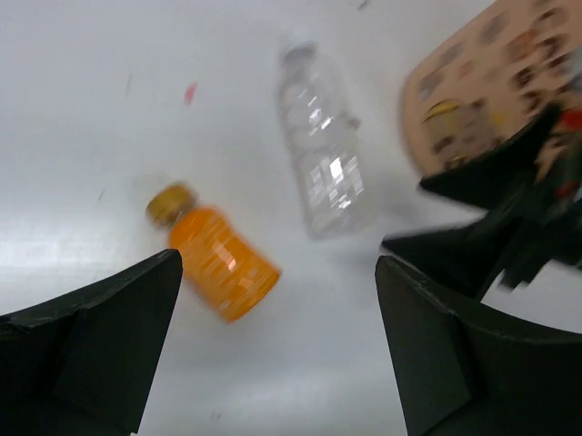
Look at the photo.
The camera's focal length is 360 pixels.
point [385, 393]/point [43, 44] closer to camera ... Point [43, 44]
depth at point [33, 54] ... 283 mm
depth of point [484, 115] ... 347 mm
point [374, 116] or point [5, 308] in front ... Point [5, 308]
